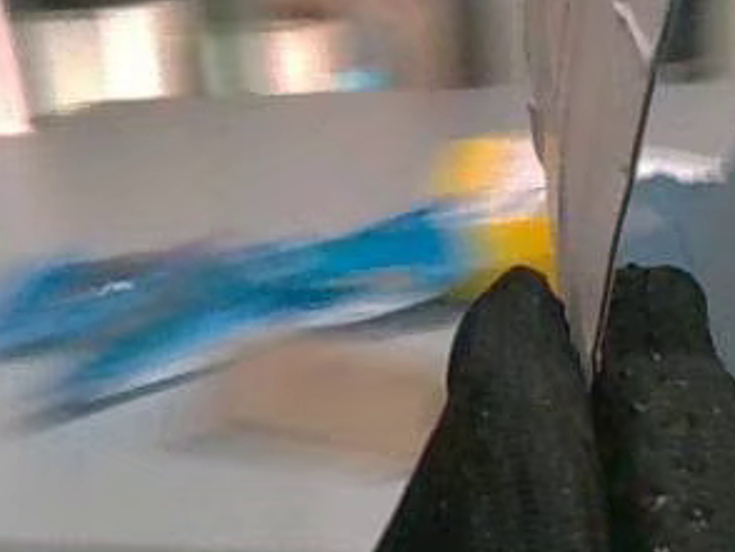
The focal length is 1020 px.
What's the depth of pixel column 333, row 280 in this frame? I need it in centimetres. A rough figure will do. 41 cm.
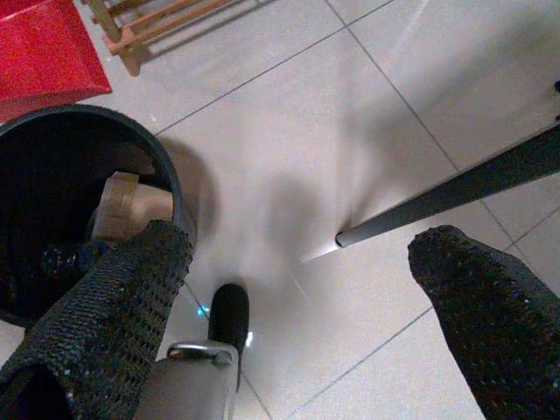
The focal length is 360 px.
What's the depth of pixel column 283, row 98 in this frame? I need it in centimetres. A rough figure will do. 70 cm.
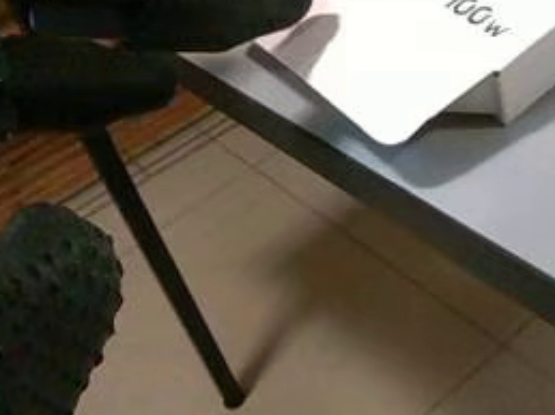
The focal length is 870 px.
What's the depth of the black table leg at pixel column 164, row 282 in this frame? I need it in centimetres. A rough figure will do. 88 cm.
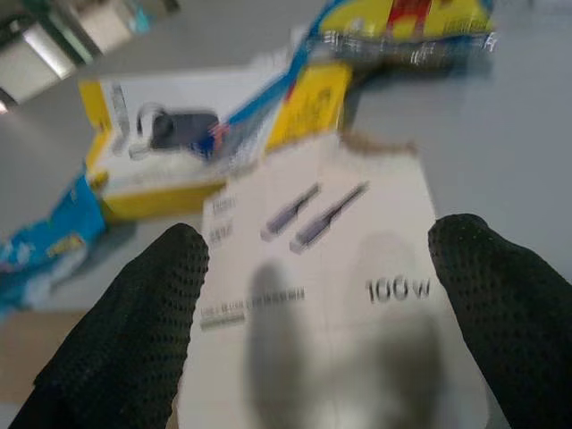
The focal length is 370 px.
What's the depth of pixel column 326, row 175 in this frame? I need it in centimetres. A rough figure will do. 16 cm.
